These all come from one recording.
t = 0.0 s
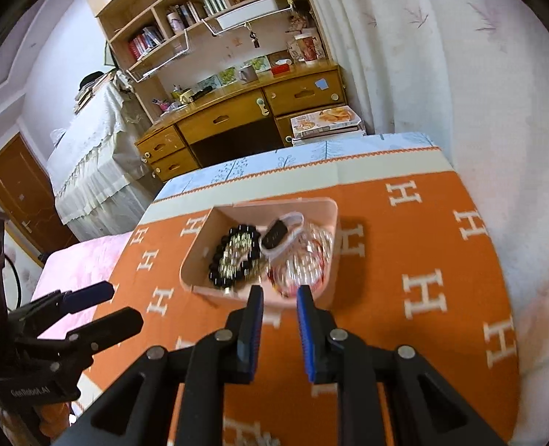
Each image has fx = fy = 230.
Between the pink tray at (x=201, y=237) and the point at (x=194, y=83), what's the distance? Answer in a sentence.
That's roughly 152 centimetres.
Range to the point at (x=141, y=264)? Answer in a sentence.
It's about 38 centimetres away.
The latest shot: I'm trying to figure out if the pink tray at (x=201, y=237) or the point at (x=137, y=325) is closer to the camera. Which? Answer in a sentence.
Pretty sure it's the point at (x=137, y=325).
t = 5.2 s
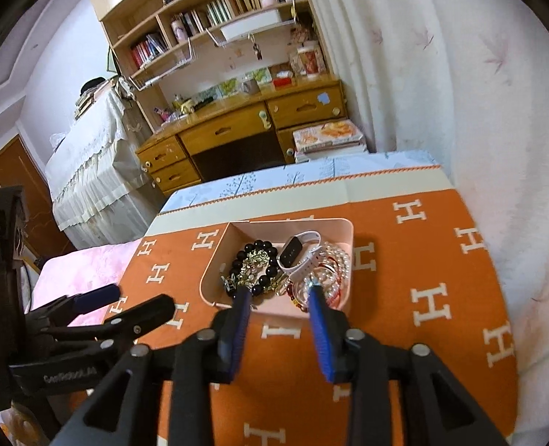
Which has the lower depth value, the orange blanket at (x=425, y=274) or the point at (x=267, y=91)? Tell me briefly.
The orange blanket at (x=425, y=274), by the look of it.
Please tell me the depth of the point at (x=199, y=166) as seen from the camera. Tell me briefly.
Somewhere near 122 centimetres.
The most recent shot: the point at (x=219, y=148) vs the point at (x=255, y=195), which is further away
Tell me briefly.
the point at (x=219, y=148)
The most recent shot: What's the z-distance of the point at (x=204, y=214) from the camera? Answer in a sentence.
That's 46 centimetres.
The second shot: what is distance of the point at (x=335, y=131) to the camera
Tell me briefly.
About 78 centimetres.
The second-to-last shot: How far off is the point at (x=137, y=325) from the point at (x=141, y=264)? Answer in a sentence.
It's about 31 centimetres.
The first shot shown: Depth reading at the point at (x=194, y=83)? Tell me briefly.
131 centimetres or so.
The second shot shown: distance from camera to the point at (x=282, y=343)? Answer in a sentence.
The point at (x=282, y=343) sits about 23 centimetres away.
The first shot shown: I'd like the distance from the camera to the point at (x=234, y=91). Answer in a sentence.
It's about 92 centimetres away.
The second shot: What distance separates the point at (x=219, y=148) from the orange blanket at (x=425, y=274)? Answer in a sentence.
They're about 136 centimetres apart.
